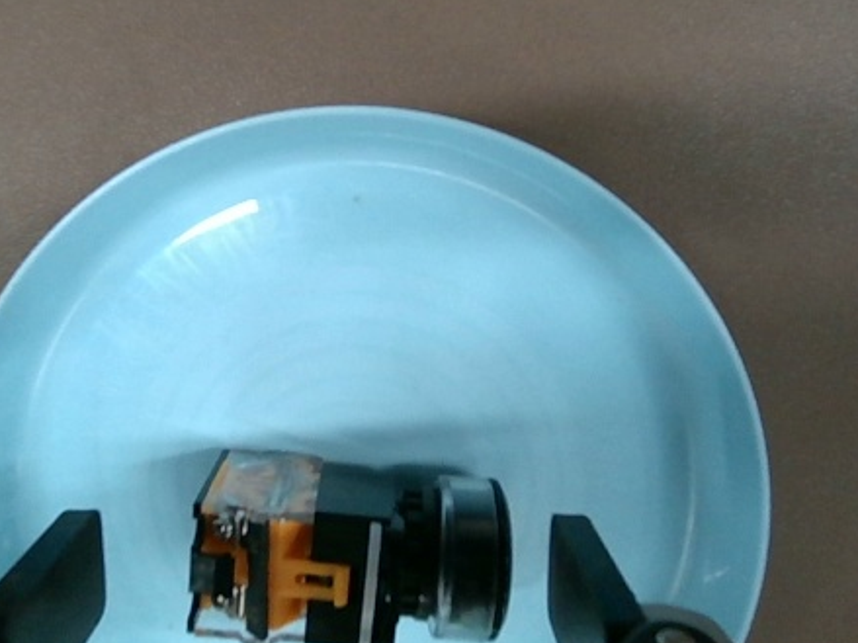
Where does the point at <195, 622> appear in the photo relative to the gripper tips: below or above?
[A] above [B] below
[B] below
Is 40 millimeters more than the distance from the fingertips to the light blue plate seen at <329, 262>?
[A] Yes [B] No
[B] No
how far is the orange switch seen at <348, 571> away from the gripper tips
0.4 inches
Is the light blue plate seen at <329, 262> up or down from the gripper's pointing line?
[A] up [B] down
[A] up
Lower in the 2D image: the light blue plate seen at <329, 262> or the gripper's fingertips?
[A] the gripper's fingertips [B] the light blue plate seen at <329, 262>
[A] the gripper's fingertips
